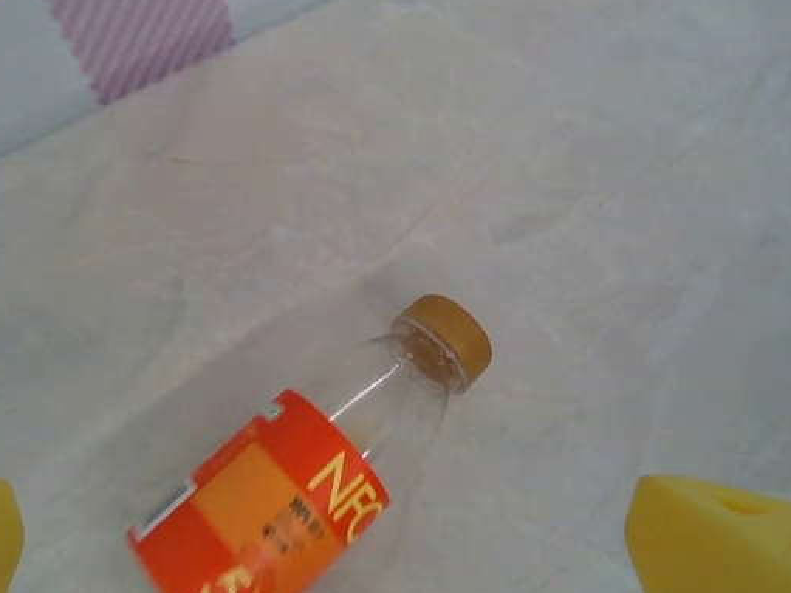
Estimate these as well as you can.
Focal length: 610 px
Figure out the distance from the fingertips to the orange-labelled bottle at [280, 511]. Answer in m. Roughly is fine.
=> 0.11 m
